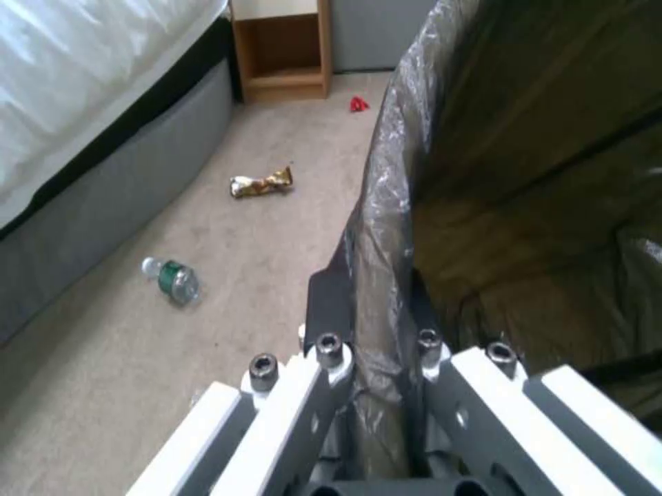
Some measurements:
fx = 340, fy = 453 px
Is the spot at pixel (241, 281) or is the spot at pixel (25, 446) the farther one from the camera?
The spot at pixel (241, 281)
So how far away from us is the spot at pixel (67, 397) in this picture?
23.2in
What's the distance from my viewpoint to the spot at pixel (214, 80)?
49.5in
